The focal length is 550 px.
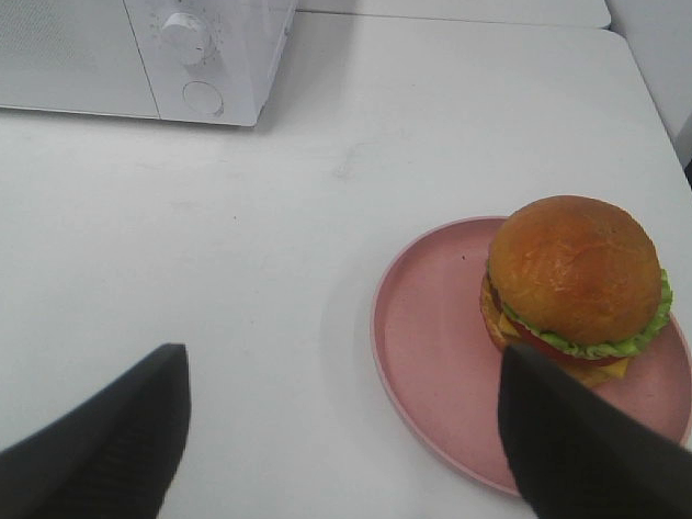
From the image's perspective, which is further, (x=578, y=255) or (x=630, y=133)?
(x=630, y=133)

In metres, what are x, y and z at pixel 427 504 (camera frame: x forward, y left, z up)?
(0.324, -0.047, -0.141)

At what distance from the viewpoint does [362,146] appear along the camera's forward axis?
520 millimetres

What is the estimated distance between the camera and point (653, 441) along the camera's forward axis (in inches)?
3.27

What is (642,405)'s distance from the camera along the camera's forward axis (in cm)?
35.1

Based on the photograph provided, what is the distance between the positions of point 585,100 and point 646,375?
0.323 m

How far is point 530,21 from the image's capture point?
0.666m

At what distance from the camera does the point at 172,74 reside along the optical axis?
18.68 inches

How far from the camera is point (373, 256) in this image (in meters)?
0.437

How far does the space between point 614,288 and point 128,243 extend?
1.158ft

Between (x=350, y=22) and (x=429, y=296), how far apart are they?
41.3 cm

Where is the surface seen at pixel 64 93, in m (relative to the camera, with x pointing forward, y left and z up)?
(0.505, 0.260, 0.153)

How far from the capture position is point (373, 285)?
41.9 cm

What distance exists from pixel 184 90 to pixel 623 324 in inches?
15.54

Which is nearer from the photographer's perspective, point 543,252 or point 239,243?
point 543,252

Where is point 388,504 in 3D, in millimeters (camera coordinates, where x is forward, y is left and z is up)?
(324, -25, -141)

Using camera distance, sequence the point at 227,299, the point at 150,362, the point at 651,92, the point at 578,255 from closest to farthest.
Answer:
the point at 150,362
the point at 578,255
the point at 227,299
the point at 651,92

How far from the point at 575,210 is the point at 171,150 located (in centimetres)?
36.1

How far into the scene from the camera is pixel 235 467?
33.6cm

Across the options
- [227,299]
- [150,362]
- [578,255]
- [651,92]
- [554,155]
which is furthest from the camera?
[651,92]

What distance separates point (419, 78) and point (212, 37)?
0.790ft

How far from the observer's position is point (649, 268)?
1.009 feet

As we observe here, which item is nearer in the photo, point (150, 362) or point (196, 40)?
point (150, 362)
